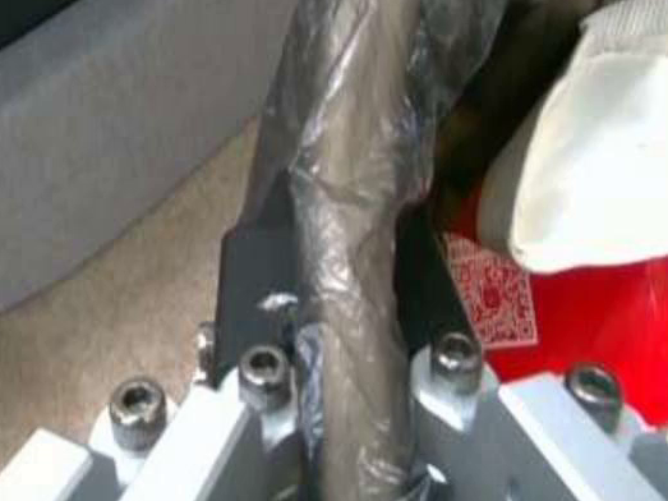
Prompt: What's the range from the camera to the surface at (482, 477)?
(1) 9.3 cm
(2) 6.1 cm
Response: (1)

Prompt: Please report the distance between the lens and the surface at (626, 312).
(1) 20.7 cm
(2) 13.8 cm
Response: (1)

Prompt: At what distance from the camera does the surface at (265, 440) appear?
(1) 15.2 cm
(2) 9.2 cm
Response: (2)

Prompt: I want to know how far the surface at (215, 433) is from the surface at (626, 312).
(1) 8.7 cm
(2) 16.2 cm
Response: (2)

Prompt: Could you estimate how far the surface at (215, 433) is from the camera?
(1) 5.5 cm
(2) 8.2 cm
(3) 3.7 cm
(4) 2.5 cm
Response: (2)

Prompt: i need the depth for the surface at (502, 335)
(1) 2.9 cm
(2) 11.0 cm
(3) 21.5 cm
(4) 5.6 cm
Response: (3)

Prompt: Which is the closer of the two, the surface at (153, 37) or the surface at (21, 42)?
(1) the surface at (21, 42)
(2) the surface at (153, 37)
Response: (1)

